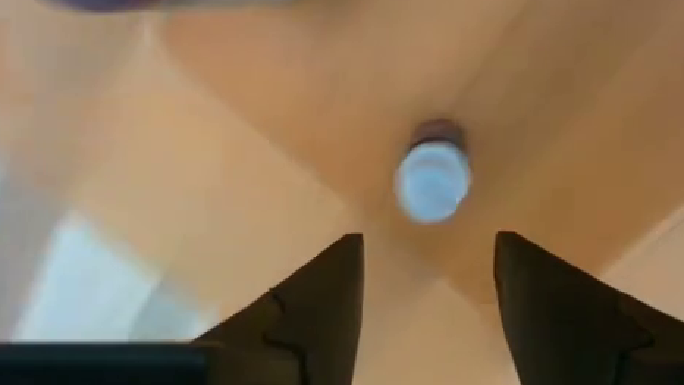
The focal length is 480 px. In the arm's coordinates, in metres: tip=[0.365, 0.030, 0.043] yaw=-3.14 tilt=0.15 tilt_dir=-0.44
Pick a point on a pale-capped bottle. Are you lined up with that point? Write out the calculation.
Pale-capped bottle: pixel (432, 180)
Going straight down, the gripper lands at: (435, 235)
Gap right in the picture ≈ -0.001 m
Gap up in the picture ≈ 0.015 m
Picture right, in the arm's axes = (cos(yaw), sin(yaw)) = (cos(-3.14), sin(-3.14)) = (-1.000, -0.002)
Picture up, in the arm's axes = (-sin(yaw), cos(yaw)) = (0.002, -1.000)
Move = gap right × picture right + gap up × picture up = -0.001 × (-1.000, -0.002) + 0.015 × (0.002, -1.000) = (0.001, -0.015) m
New position = tip + move = (0.365, 0.030) + (0.001, -0.015) = (0.366, 0.015) m
Length of the move = √(0.001² + (-0.015)²) = 0.015 m
Lined up (within 0.02 m)? 0.015 < 0.02, so yes
